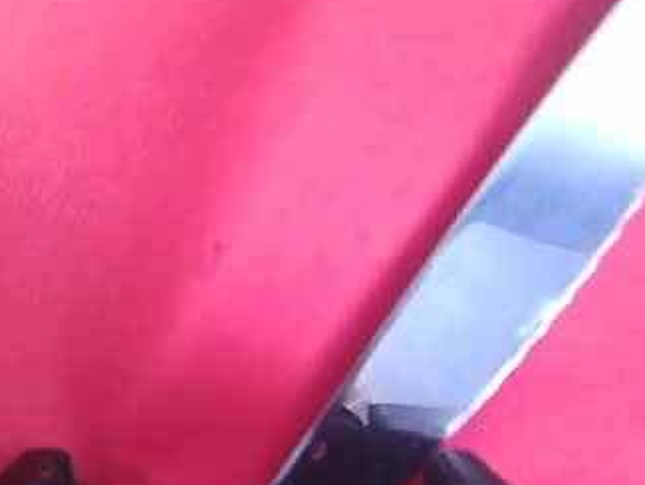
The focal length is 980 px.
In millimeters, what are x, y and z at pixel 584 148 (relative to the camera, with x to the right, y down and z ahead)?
(32, -11, 123)

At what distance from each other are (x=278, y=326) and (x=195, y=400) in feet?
0.046

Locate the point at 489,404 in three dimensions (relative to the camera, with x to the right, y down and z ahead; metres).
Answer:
(0.020, 0.020, 0.123)

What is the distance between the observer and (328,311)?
123 mm

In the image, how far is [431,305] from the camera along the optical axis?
0.122 meters

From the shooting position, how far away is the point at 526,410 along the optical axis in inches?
4.84

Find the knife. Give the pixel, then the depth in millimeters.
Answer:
(546, 191), 123 millimeters

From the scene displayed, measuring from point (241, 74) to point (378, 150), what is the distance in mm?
20

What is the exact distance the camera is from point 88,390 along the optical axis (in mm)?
122

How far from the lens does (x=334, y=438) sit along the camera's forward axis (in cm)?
12.1

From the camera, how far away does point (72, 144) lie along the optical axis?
0.404ft

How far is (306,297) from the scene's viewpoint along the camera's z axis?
4.85 inches

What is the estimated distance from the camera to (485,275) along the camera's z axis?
123 millimetres

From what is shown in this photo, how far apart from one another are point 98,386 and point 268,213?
0.031 meters
